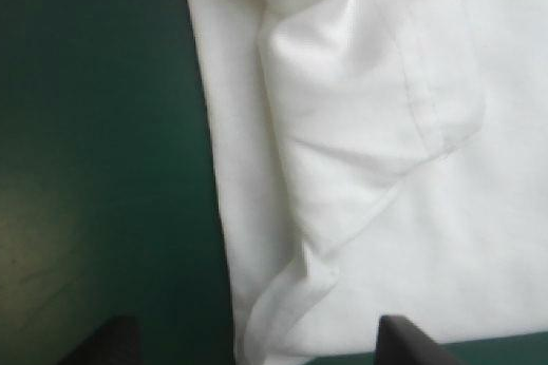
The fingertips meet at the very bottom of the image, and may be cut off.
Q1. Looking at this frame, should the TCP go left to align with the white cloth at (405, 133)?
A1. No.

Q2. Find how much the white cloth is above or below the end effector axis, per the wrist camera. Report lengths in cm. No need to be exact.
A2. 4 cm up.

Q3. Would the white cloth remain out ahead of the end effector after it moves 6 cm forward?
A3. No.

